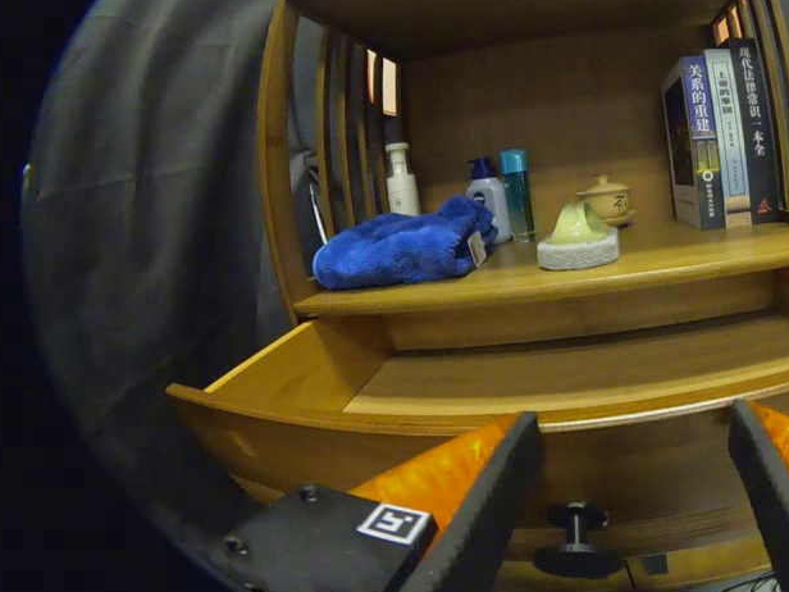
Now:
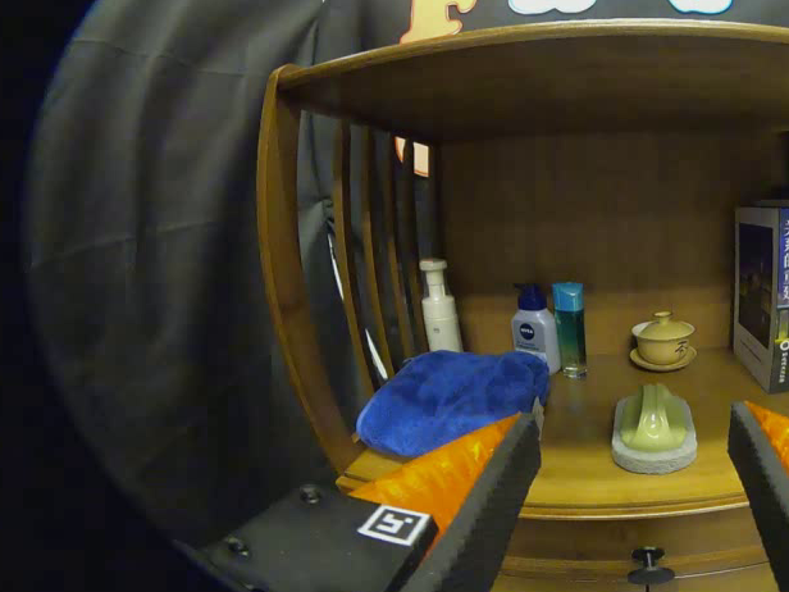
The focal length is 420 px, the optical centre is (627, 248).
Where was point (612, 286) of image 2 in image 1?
[557, 162]
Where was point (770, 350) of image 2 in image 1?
[695, 185]
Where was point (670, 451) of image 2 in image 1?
[589, 242]
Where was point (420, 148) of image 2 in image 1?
[389, 63]
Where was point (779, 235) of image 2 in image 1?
[686, 79]
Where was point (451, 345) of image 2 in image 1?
[410, 212]
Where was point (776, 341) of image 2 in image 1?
[699, 172]
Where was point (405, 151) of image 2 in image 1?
[376, 61]
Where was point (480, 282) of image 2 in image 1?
[441, 174]
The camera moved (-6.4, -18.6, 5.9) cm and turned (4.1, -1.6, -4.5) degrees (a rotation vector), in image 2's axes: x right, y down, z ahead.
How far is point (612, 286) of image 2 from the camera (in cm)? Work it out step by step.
In image 1: (557, 162)
Lens distortion: too large to triangulate
Depth: about 63.3 cm
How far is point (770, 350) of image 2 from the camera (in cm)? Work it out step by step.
In image 1: (695, 185)
Lens distortion: too large to triangulate
Depth: about 46.7 cm
